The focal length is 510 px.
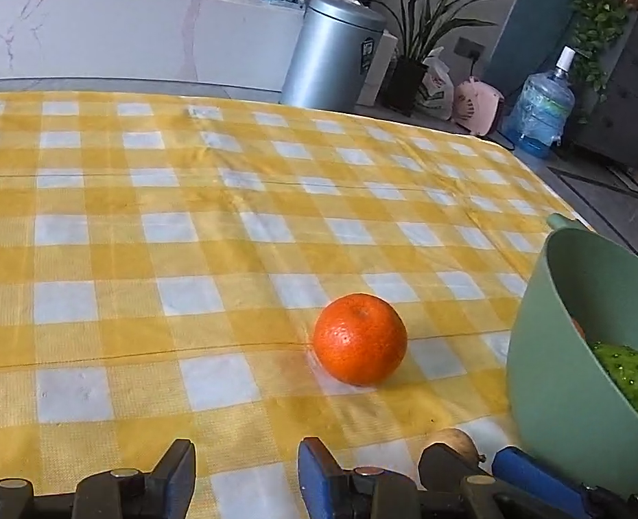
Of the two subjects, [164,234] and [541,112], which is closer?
[164,234]

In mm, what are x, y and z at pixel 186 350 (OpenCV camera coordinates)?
(-60, 41, 223)

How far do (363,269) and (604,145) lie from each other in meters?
3.003

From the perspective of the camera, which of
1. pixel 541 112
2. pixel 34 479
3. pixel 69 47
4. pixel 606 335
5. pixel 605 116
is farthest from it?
pixel 605 116

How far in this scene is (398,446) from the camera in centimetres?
22.1

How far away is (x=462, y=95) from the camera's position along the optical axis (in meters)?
2.178

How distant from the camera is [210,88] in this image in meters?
1.619

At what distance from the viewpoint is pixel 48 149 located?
0.319 m

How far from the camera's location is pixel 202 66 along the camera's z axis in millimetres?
1596

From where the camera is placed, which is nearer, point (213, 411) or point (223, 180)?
point (213, 411)

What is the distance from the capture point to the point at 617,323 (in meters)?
0.323

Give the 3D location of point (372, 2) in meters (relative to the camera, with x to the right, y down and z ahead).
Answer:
(0.251, -1.080, 1.954)

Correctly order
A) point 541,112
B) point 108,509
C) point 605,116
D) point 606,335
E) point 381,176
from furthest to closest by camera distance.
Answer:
point 605,116 > point 541,112 > point 381,176 > point 606,335 > point 108,509

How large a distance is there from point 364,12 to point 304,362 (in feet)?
4.966

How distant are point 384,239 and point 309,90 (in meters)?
1.343

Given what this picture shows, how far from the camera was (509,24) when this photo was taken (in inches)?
89.38

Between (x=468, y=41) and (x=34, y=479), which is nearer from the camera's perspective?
(x=34, y=479)

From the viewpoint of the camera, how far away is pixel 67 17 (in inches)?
50.60

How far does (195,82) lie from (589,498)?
169.5 cm

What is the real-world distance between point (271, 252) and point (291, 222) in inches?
1.59

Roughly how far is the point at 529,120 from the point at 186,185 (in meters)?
2.390

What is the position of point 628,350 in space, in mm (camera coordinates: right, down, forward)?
(140, 35, 196)

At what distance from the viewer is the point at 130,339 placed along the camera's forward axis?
8.55 inches
